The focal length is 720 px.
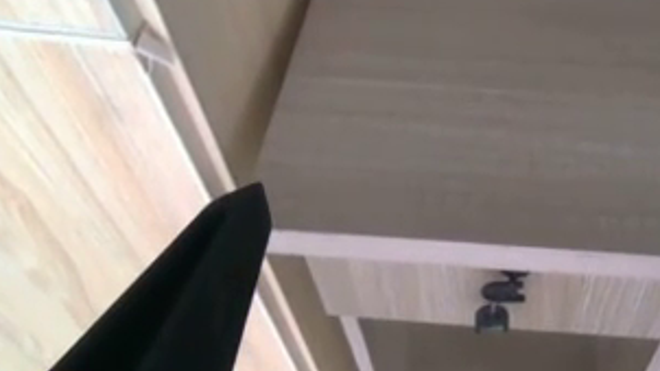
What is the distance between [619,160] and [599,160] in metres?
0.01

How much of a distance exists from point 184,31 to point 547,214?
242 mm

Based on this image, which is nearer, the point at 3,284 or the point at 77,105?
the point at 77,105

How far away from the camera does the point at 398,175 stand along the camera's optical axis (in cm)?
47.4

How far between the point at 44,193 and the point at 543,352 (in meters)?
0.71

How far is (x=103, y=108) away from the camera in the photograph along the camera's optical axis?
468 mm

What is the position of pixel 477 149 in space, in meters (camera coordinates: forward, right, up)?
(0.479, 0.100, 0.024)

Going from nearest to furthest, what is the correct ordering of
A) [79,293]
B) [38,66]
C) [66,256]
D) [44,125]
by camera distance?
[38,66], [44,125], [66,256], [79,293]

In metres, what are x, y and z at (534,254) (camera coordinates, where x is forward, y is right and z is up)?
(0.429, 0.126, -0.043)

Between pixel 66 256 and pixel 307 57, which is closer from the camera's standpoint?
pixel 307 57

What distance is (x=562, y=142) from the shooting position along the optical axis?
1.552 feet

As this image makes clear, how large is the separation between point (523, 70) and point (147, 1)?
259mm

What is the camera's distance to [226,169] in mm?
520

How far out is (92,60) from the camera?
434mm

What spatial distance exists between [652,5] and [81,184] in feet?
1.48

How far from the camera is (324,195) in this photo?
0.47 m

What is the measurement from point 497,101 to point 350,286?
0.17 meters

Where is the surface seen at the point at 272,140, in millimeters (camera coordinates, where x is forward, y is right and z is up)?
(508, -36, 29)

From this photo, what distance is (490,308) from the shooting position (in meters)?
0.48

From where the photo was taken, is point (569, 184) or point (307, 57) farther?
point (307, 57)

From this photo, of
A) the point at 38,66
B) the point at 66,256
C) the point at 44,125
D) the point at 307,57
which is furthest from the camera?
the point at 66,256

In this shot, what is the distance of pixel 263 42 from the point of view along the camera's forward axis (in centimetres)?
55.5

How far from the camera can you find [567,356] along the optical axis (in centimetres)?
98.9
